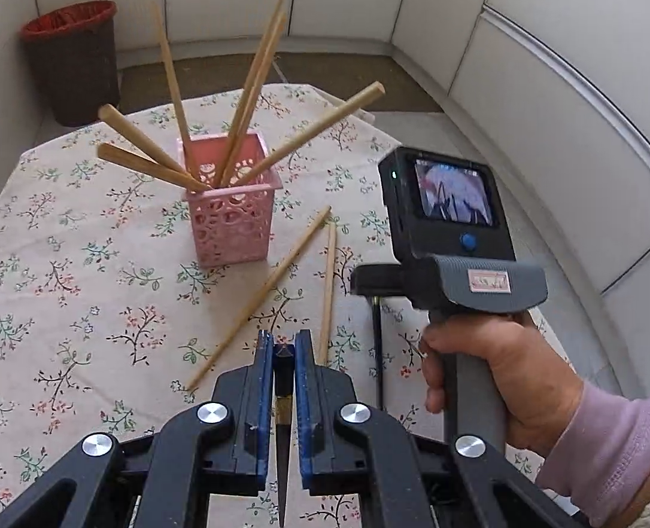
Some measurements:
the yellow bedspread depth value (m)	Not in this picture.
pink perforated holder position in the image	column 230, row 211
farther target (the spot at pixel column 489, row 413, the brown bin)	brown bin
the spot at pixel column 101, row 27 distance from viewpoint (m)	0.615
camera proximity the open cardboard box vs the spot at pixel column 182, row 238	Not visible.
